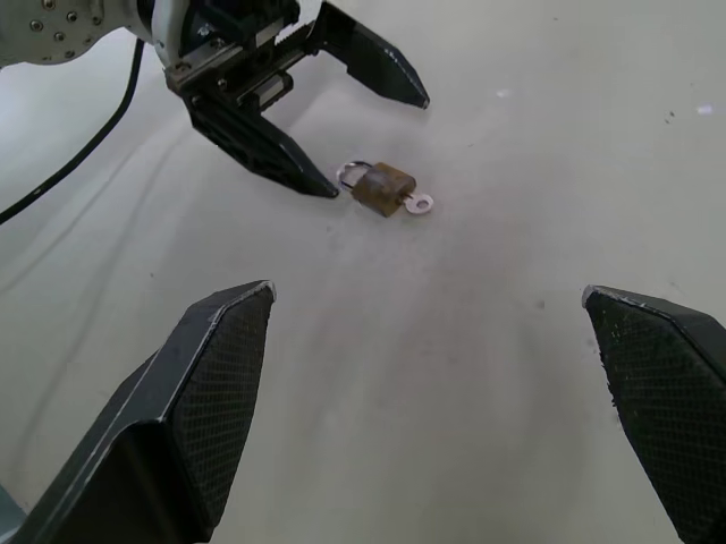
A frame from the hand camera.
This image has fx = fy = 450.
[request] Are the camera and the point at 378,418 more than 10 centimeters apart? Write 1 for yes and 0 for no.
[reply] 1
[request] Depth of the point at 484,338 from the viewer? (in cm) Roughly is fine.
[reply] Roughly 17 centimeters.
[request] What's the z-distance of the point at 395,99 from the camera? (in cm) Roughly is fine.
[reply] Roughly 24 centimeters.
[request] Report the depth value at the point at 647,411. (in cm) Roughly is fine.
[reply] Roughly 8 centimeters.
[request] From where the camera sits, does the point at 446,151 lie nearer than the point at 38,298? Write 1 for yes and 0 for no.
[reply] 1
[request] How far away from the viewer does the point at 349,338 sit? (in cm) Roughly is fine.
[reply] Roughly 19 centimeters.
